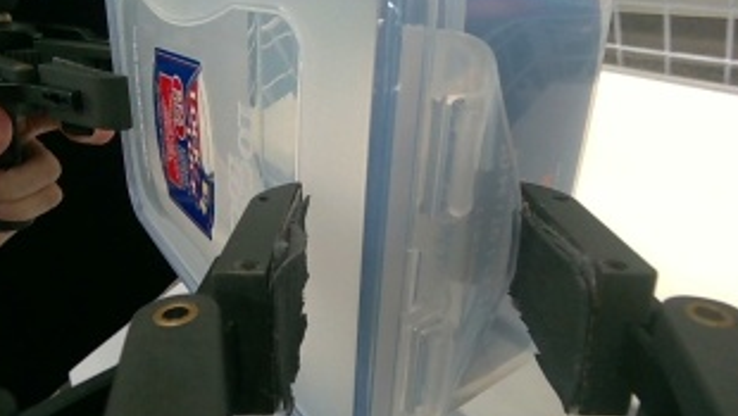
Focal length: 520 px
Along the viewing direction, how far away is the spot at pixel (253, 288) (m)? 0.071 metres.
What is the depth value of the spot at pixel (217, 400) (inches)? The depth is 2.1 inches.
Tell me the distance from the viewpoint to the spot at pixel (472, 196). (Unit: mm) It's about 95 millimetres away.
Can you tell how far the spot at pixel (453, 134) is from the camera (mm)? It's roughly 90 millimetres from the lens.
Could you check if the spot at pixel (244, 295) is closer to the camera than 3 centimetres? no
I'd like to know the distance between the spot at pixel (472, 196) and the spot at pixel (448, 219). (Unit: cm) It's about 0.6 centimetres.
